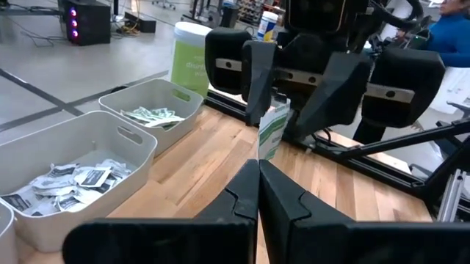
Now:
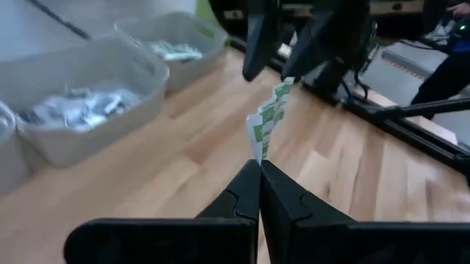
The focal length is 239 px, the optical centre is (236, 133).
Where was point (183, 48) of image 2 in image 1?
[163, 113]
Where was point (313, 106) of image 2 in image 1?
[286, 153]
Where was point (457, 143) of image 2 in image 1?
[411, 172]
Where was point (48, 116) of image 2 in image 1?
[35, 199]
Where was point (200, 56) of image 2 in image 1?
[181, 119]
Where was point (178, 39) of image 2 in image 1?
[157, 105]
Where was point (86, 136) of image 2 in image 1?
[80, 215]
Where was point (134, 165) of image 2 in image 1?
hidden
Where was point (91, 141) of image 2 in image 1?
[85, 220]
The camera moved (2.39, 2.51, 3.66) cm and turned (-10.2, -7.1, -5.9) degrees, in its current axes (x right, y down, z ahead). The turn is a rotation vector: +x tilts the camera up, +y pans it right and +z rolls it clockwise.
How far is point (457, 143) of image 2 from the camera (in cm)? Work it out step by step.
Same point in image 1: (411, 172)
Lens distortion: small
Without the rotation = (411, 172) rotated by (10.2, 7.1, 5.9) degrees = (453, 152)
Parallax in y = 152 - 143 = 9 px, too small to triangulate
Estimated depth ≈ 58.0 cm
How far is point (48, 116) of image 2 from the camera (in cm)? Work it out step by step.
Same point in image 1: (35, 199)
Lens distortion: small
Without the rotation = (35, 199) rotated by (10.2, 7.1, 5.9) degrees = (82, 134)
Parallax in x = 82 - 48 = 34 px
Pixels from centre = 82 - 236 = -154 px
Depth = (focal length × move right - pixels from centre × move ahead) / parallax = (239 × 2.39 - (-154) × 3.66) / 34 = (571.21 - (-563.64)) / 34 = 1134.85 / 34 = 33.4 cm
